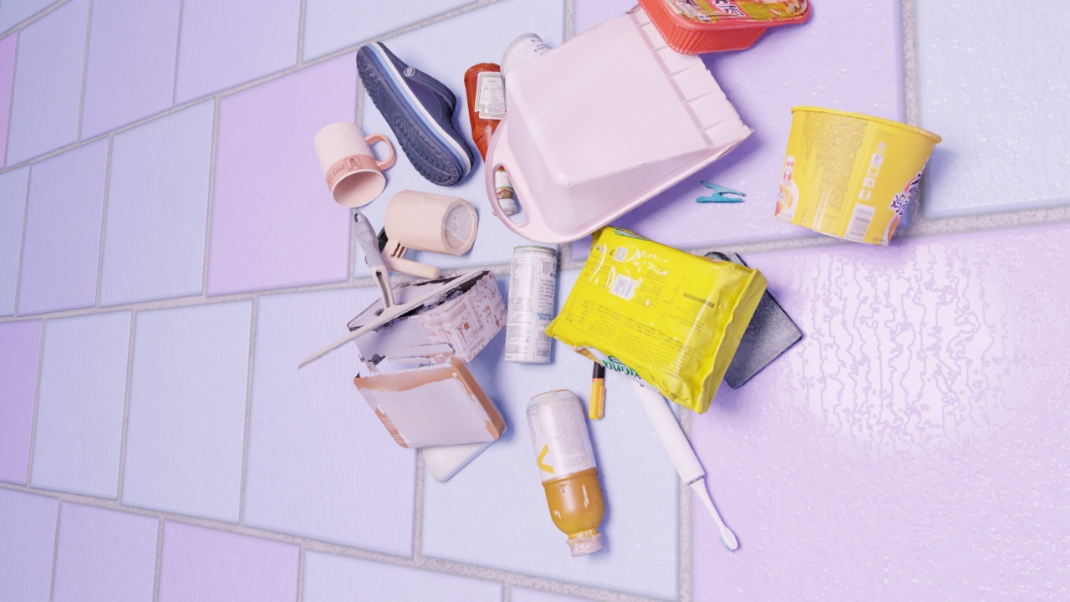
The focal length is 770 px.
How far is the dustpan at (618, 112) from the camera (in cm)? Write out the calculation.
Edges: (488, 201), (708, 69)
True size across the view ≈ 29.6 cm
Size in pixels = sqrt((708 - 488)^2 + (201 - 69)^2) = 257 px
Distance = focal length * true size / size in pixels = 770 * 29.6 / 257 = 88.7 cm
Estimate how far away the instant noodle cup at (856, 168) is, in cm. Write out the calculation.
Edges: (790, 110), (940, 141)
True size across the view ≈ 14.7 cm
Size in pixels = sqrt((940 - 790)^2 + (141 - 110)^2) = 153 px
Distance = focal length * true size / size in pixels = 770 * 14.7 / 153 = 74.0 cm
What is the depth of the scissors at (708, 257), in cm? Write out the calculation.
Edges: (726, 255), (643, 386)
True size across the view ≈ 17.4 cm
Size in pixels = sqrt((726 - 643)^2 + (386 - 255)^2) = 155 px
Distance = focal length * true size / size in pixels = 770 * 17.4 / 155 = 86.4 cm
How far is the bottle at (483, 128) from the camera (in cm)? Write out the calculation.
Edges: (485, 62), (506, 215)
True size across the view ≈ 20.8 cm
Size in pixels = sqrt((506 - 485)^2 + (215 - 62)^2) = 154 px
Distance = focal length * true size / size in pixels = 770 * 20.8 / 154 = 104.0 cm
